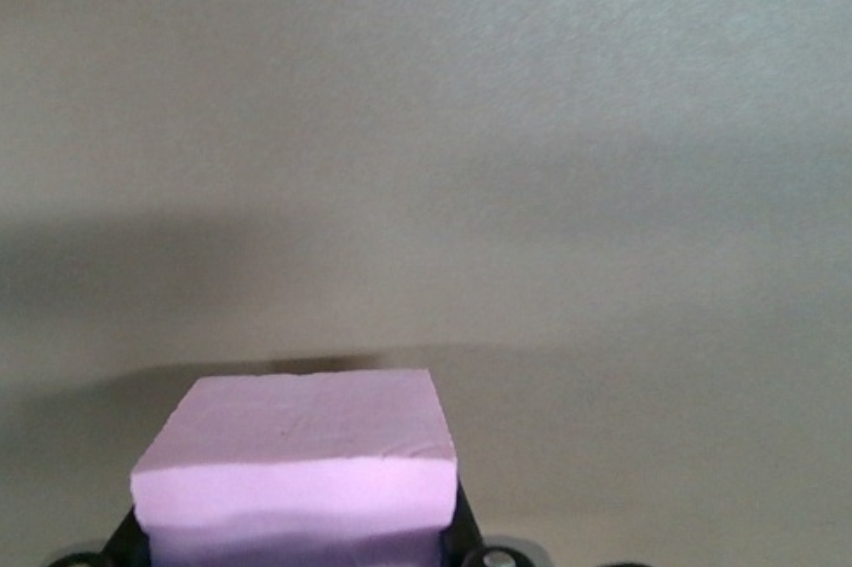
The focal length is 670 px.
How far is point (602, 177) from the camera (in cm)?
20.1
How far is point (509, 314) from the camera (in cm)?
21.0
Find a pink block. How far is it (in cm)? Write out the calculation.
Pixel: (295, 495)
Endpoints: (137, 517), (450, 517)
Size in the image = 450 - 137 = 313 px
Physical size ≈ 6.0 cm
Distance from the camera = focal length · physical size / size in the image = 670 · 6.0 / 313 = 12.8 cm
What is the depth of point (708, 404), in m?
0.22
